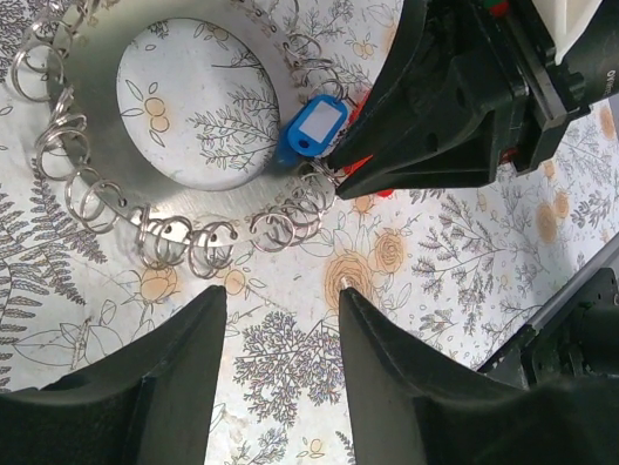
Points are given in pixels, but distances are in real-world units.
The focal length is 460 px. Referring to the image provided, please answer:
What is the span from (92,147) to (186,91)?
0.055 metres

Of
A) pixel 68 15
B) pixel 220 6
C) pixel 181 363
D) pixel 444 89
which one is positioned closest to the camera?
pixel 181 363

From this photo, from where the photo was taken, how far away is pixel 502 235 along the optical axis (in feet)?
1.266

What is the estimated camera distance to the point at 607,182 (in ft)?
1.772

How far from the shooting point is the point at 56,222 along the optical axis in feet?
0.587

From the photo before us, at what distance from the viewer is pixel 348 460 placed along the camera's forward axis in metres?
0.260

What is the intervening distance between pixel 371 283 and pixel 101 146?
17.2 centimetres

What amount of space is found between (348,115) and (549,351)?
27.3 cm

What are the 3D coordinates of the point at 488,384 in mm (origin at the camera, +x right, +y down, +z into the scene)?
(29, 25, 75)

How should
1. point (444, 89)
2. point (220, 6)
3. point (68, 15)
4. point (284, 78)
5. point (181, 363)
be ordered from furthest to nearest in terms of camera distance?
point (284, 78) → point (220, 6) → point (68, 15) → point (444, 89) → point (181, 363)

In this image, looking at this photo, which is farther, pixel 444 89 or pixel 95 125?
pixel 95 125

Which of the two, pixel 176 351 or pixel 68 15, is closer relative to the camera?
pixel 176 351

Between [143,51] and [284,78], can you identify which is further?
[284,78]

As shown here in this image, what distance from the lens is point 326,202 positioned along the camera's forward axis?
0.269 m

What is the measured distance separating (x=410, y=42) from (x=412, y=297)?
0.174m

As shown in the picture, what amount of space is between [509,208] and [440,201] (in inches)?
3.81

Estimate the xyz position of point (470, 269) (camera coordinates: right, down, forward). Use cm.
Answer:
(12.3, 2.8, 35.3)

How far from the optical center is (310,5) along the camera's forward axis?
0.910 ft

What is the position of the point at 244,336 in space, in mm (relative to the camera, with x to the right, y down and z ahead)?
(-33, 52, 227)

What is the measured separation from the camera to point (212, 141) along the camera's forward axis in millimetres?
227

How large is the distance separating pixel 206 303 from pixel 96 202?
0.096 metres

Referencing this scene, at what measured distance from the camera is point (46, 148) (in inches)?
7.07

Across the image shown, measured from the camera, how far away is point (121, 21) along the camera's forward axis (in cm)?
20.4
